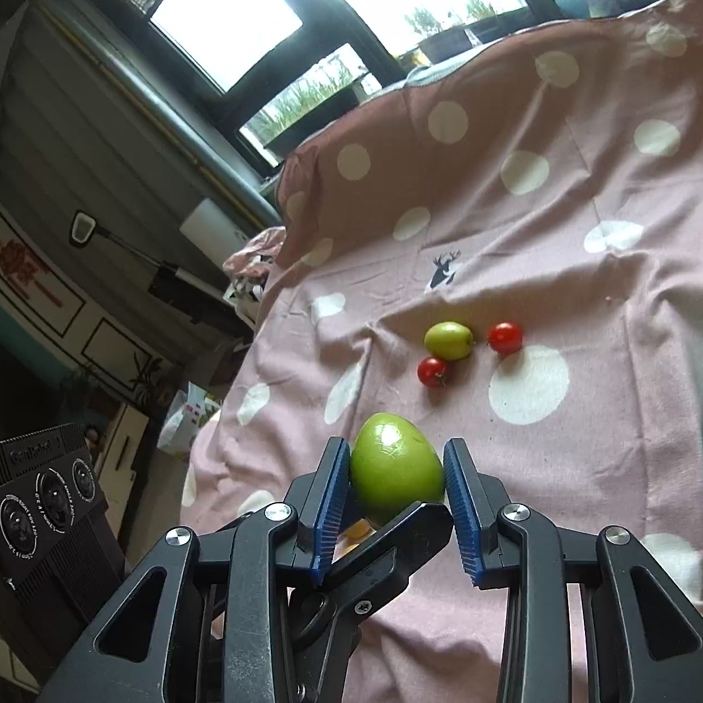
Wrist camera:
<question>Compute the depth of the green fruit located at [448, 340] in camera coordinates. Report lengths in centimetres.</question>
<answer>about 30 centimetres</answer>
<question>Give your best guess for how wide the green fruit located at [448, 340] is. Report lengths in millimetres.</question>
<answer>about 42 millimetres</answer>
